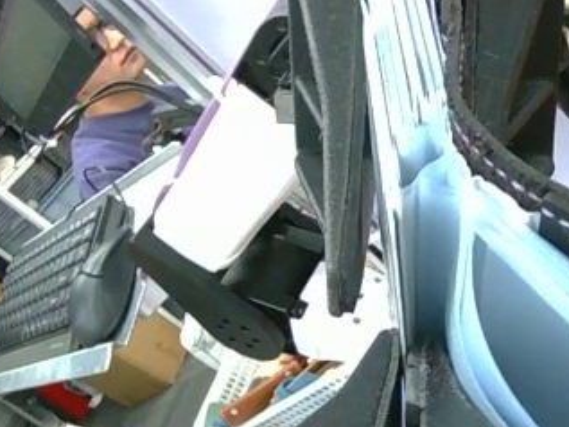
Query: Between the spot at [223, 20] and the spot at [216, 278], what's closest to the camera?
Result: The spot at [216, 278]
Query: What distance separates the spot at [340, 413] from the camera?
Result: About 0.100 meters
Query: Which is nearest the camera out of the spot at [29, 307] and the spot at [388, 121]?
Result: The spot at [388, 121]
